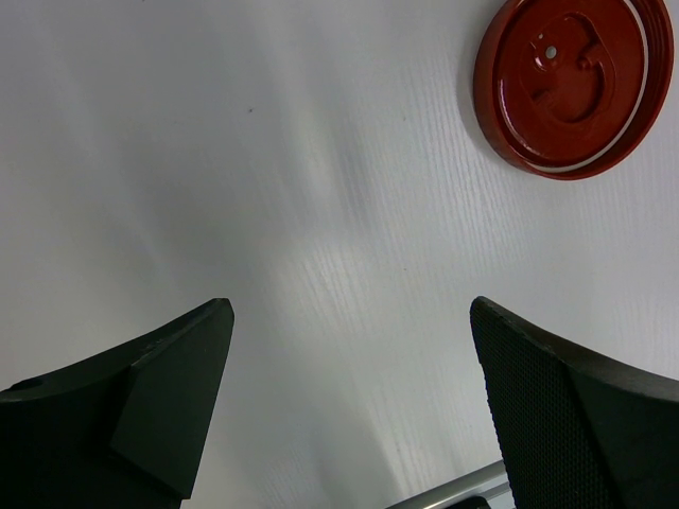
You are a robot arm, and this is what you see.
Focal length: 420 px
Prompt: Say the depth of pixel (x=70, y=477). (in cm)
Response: About 6.9 centimeters

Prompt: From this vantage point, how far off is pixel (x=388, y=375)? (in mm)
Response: About 282 millimeters

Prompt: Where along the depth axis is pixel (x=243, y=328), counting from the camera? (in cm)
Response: About 25.3 centimeters

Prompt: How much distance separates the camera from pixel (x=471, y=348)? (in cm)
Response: About 28.8 centimeters

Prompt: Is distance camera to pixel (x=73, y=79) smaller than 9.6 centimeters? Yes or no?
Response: No

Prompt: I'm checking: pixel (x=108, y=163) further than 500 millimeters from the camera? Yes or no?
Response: No

